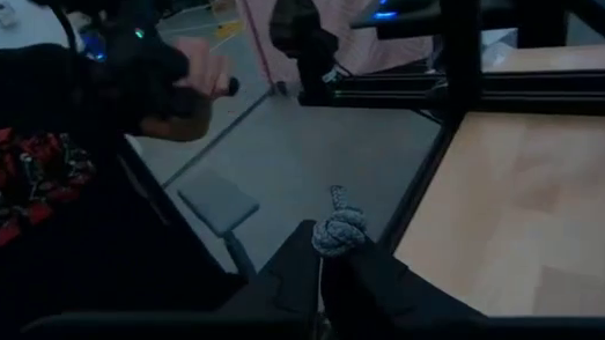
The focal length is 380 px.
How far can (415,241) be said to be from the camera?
37.7cm

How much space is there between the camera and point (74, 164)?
49.2cm

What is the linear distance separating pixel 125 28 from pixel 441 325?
41.8 centimetres

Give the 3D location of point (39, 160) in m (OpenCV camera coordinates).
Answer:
(-0.335, -0.013, 0.461)

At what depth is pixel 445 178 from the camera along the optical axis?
434 millimetres

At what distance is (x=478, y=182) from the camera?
1.359ft

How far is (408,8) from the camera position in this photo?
2.903ft

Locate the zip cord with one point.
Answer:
(340, 235)

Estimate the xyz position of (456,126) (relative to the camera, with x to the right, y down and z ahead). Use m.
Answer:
(0.202, -0.057, 0.505)

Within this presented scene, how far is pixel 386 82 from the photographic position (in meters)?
0.621

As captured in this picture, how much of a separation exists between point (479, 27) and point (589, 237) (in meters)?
0.273

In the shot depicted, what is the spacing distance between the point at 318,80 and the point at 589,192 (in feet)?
1.359

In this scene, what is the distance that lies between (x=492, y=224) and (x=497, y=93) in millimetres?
225

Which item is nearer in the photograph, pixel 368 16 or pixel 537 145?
pixel 537 145

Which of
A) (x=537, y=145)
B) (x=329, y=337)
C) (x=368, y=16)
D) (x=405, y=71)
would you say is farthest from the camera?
(x=368, y=16)

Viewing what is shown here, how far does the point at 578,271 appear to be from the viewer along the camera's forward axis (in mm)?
307

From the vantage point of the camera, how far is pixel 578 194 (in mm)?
364

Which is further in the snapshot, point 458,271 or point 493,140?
point 493,140
